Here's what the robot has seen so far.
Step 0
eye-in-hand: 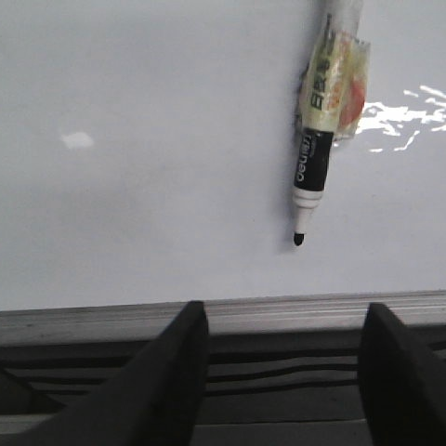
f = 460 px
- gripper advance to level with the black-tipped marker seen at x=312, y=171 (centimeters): 9.8
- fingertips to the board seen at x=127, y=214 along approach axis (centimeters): 11.7
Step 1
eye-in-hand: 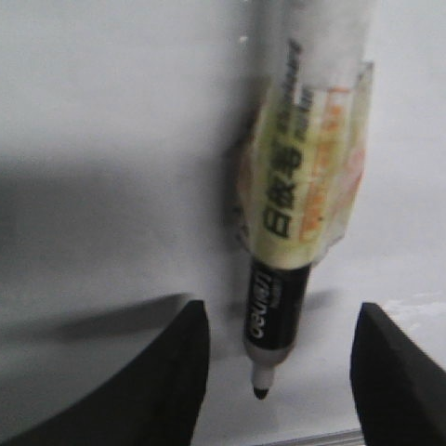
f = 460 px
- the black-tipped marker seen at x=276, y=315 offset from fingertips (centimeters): left 0.2; up 0.7; back 0.2
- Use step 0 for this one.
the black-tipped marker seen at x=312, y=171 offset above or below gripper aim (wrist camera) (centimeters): up 1.4
